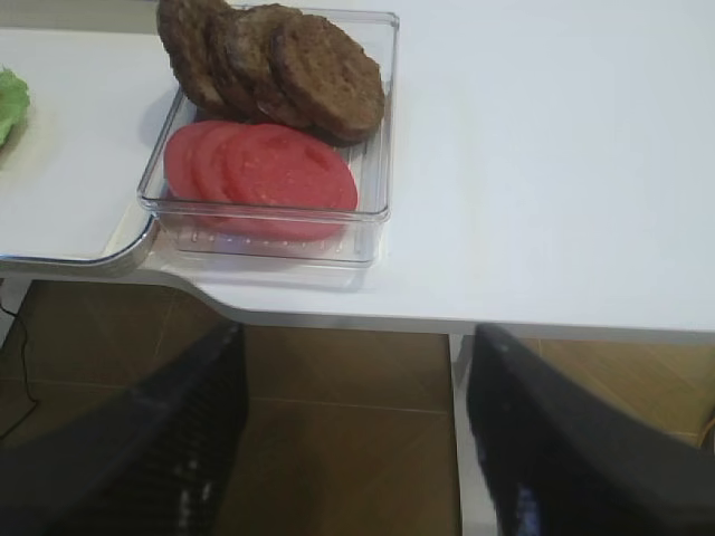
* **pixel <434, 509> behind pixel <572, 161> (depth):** 0.655 metres
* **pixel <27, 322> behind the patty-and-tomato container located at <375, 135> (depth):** 0.873 metres
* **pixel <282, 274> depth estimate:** 0.317 metres
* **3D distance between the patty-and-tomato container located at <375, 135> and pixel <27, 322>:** 1.189 metres
